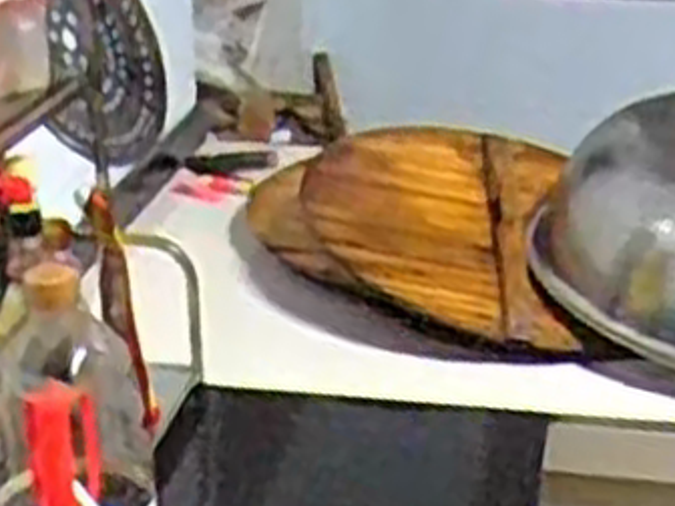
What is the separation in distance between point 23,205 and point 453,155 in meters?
0.74

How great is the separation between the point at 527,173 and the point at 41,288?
0.90 meters

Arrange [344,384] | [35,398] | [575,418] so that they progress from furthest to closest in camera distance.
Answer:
[344,384]
[575,418]
[35,398]

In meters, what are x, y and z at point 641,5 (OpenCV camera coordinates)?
(0.590, -0.480, 2.729)

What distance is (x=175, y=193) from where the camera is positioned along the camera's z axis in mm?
1914

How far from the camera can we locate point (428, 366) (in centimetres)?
145.0

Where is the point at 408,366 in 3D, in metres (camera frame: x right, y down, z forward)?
(0.074, 0.118, 1.463)

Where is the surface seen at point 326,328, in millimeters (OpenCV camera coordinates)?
(-12, 83, 1544)

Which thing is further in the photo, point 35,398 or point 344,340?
point 344,340

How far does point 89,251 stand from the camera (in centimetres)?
135.5

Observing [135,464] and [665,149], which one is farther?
[665,149]

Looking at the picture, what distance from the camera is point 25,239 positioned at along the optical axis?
1.12 metres

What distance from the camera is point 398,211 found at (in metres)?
1.60

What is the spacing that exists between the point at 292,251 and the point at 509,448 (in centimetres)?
39.5

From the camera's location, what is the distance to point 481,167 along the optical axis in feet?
5.64

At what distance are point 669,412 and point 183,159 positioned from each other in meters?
0.86

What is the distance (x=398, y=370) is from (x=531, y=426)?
17.2 centimetres

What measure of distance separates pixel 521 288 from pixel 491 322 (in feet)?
0.21

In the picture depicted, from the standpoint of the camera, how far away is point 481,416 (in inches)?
54.44

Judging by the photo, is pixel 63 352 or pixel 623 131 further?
pixel 623 131

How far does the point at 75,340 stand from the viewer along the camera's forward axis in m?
1.00

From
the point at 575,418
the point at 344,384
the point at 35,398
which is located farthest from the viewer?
the point at 344,384

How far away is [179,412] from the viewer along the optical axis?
1459mm
